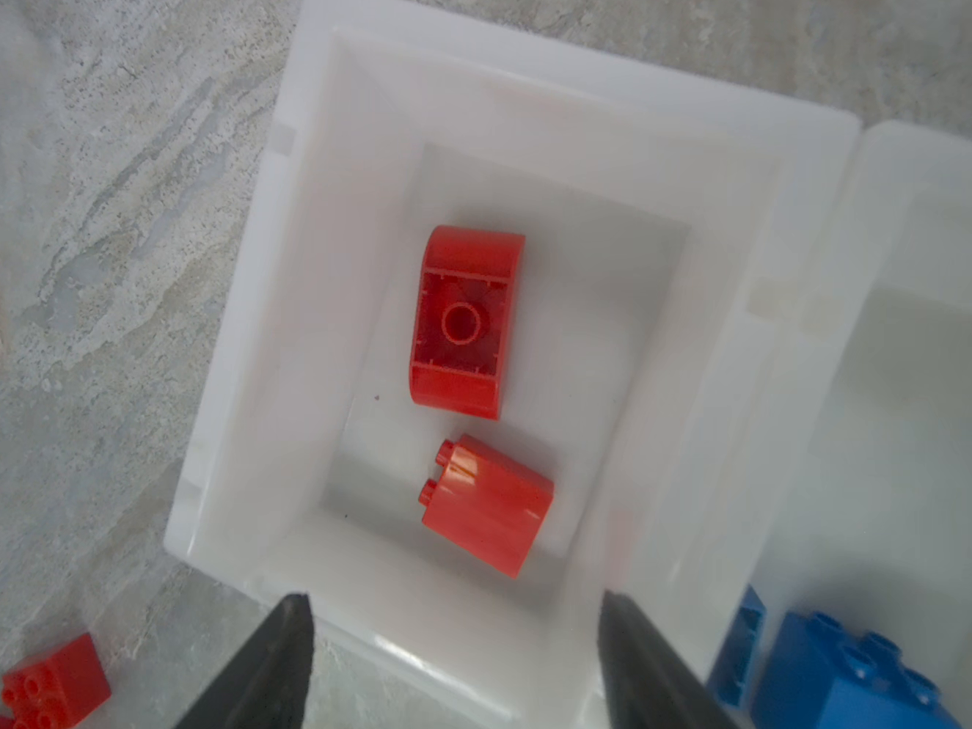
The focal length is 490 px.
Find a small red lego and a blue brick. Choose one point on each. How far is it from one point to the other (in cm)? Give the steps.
Small red lego: at (54, 687), depth ≈ 22.7 cm
Blue brick: at (852, 718), depth ≈ 13.5 cm
Gap in the image plane ≈ 29.9 cm
Depth gap = 22.7 - 13.5 = 9.2 cm
Straight-line distance = √(gap in the image plane² + depth gap²) = √(29.9² + 9.2²) = 31.3 cm
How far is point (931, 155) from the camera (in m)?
0.087
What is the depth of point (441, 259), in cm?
16.7
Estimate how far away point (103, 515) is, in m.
0.237
